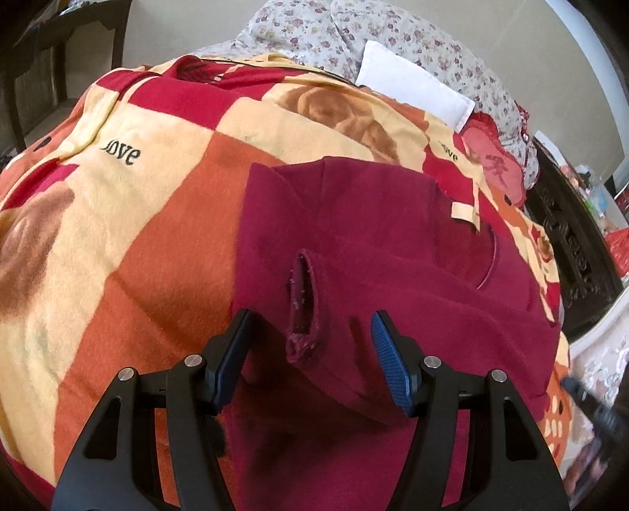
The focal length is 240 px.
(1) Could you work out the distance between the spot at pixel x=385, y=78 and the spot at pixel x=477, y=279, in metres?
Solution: approximately 0.640 m
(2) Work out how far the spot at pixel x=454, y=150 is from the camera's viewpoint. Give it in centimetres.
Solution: approximately 39.9 cm
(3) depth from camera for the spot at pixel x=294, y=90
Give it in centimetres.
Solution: approximately 24.8 cm
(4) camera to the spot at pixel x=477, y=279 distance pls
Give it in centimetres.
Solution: approximately 19.8 cm
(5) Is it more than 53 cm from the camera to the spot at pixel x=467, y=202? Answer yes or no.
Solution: no
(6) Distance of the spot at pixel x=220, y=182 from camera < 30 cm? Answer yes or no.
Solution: yes
